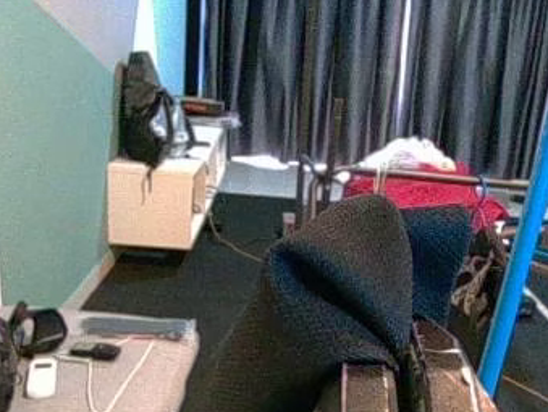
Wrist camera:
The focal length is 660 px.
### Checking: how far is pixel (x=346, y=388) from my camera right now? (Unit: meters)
Pixel (x=346, y=388) sits about 0.078 m away.

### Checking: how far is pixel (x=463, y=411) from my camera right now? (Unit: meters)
Pixel (x=463, y=411) sits about 0.071 m away.

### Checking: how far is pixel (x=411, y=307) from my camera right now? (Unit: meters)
Pixel (x=411, y=307) sits about 0.092 m away.

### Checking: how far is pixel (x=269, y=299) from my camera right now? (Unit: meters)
Pixel (x=269, y=299) sits about 0.102 m away.

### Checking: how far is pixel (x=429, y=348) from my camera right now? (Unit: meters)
Pixel (x=429, y=348) sits about 0.081 m away.

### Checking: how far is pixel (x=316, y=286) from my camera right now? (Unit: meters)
Pixel (x=316, y=286) sits about 0.101 m away.

